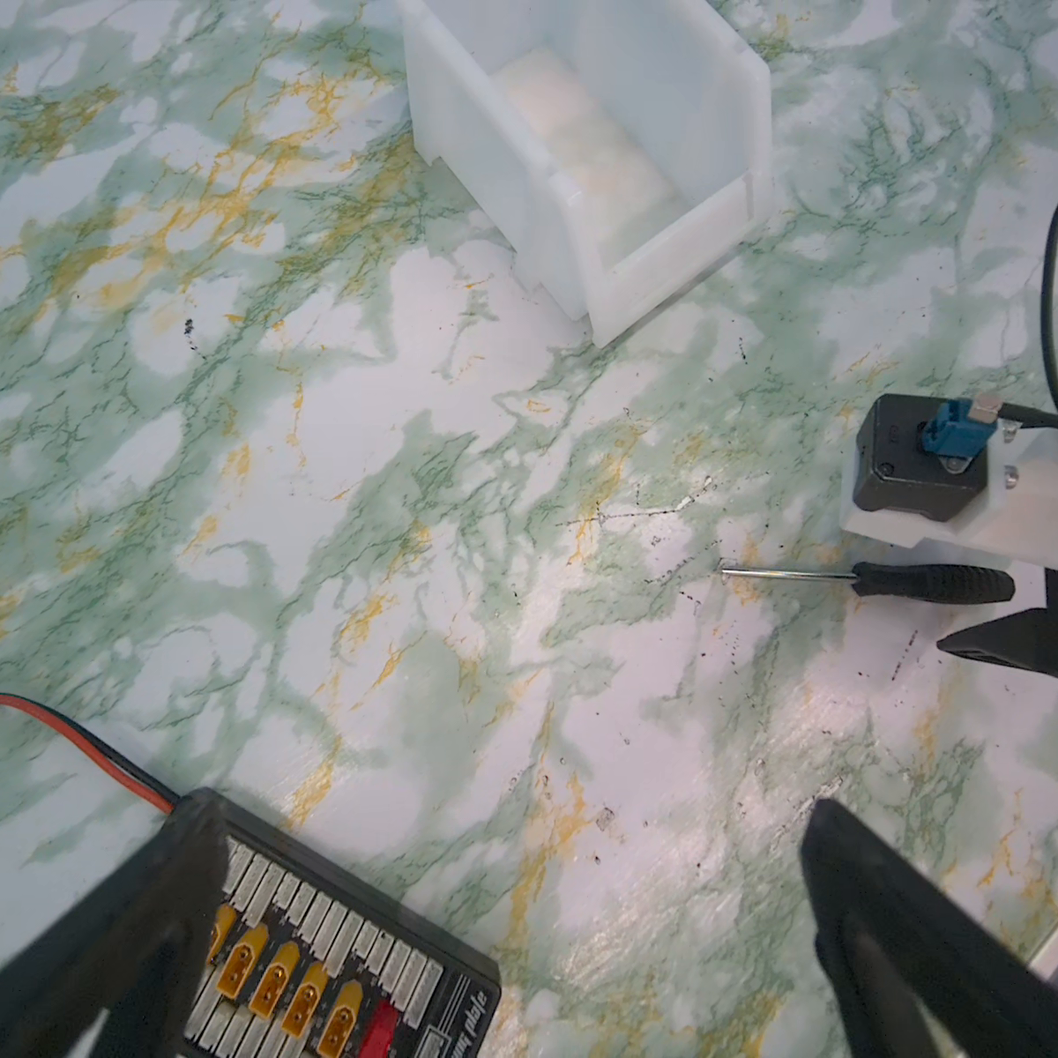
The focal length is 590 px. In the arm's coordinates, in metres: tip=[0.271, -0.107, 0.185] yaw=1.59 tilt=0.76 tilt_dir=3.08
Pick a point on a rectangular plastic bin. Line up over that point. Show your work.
Rectangular plastic bin: at (589, 112)
Where the gripper would land: (470, 737)
Gap right in the picture ~ 0.065 m
Gap up in the picture ~ 0.319 m
Picture right, in the arm's axes = (cos(yaw), sin(yaw)) = (cos(1.59), sin(1.59)) = (-0.019, 1.000)
Picture up, in the arm's axes = (-sin(yaw), cos(yaw)) = (-1.000, -0.019)
Move = gap right * picture right + gap up * picture up = 0.065 * (-0.019, 1.000) + 0.319 * (-1.000, -0.019) = (-0.320, 0.059) m
Goal = tip + move = (0.271, -0.107) + (-0.320, 0.059) = (-0.049, -0.048) m
Length of the move = sqrt((-0.320)**2 + 0.059**2) = 0.325 m
Lined up to begin with (within 0.02 m)? 0.325 >= 0.02, so no
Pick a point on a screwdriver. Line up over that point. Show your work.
Screwdriver: at (959, 585)
Where the gripper would land: (470, 737)
Gap right in the picture ~ 0.231 m
Gap up in the picture ~ 0.061 m
Picture right, in the arm's axes = (cos(yaw), sin(yaw)) = (cos(1.59), sin(1.59)) = (-0.019, 1.000)
Picture up, in the arm's axes = (-sin(yaw), cos(yaw)) = (-1.000, -0.019)
Move = gap right * picture right + gap up * picture up = 0.231 * (-0.019, 1.000) + 0.061 * (-1.000, -0.019) = (-0.065, 0.230) m
Goal = tip + move = (0.271, -0.107) + (-0.065, 0.230) = (0.206, 0.123) m
Length of the move = sqrt((-0.065)**2 + 0.230**2) = 0.239 m
Lined up to begin with (within 0.02 m)? 0.239 >= 0.02, so no
